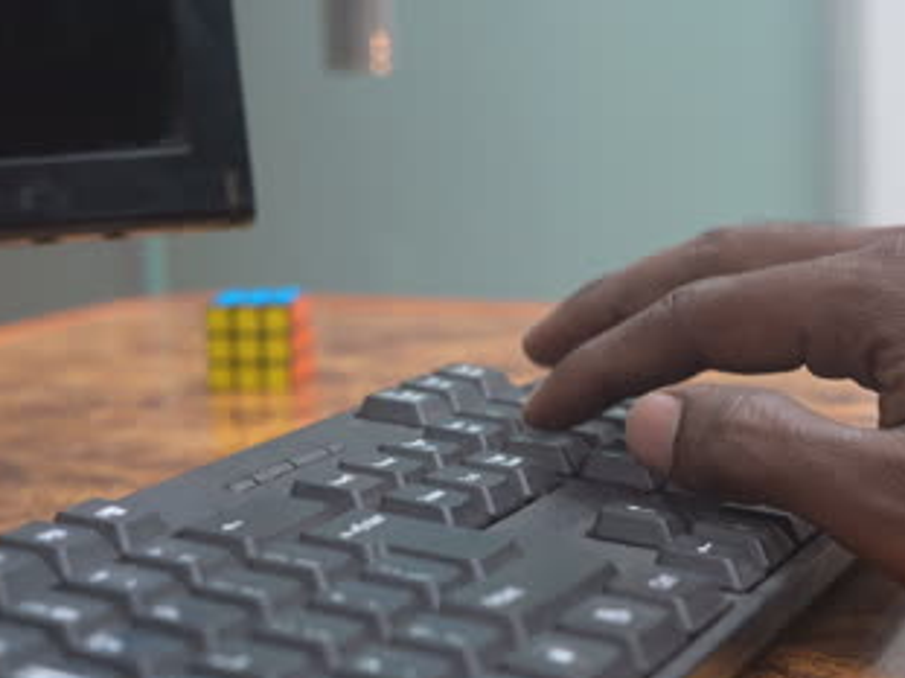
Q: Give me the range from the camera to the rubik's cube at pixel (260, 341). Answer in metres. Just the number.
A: 1.44
